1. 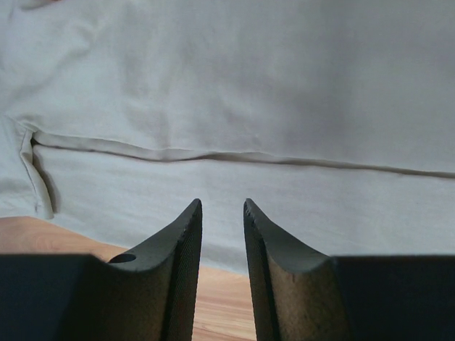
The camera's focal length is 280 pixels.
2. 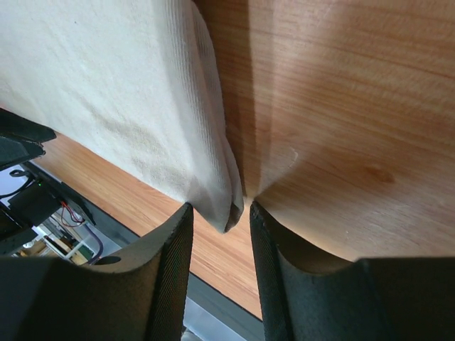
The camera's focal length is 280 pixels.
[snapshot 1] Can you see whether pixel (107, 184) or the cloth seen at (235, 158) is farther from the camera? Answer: pixel (107, 184)
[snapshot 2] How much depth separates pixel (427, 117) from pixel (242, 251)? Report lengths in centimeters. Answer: 12.9
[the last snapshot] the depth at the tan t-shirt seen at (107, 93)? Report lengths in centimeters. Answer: 13.5
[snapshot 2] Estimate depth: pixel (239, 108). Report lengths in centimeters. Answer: 10.6
